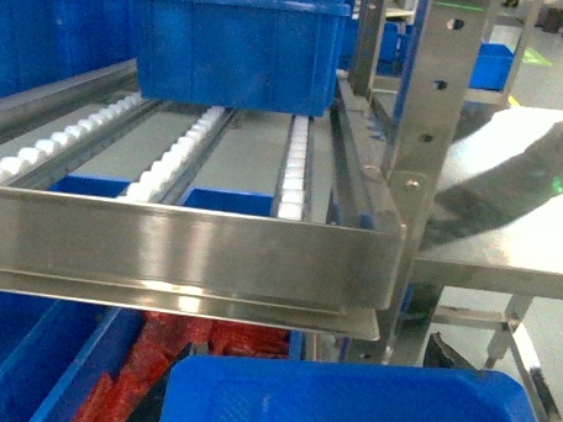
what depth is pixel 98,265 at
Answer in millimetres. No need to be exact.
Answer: 393mm.
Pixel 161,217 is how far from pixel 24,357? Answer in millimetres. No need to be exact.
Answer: 553mm.
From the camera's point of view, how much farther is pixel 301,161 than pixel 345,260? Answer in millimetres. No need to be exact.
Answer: 231mm.
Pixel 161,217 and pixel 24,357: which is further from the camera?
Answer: Pixel 24,357.
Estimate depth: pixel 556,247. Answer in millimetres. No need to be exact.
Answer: 636mm.
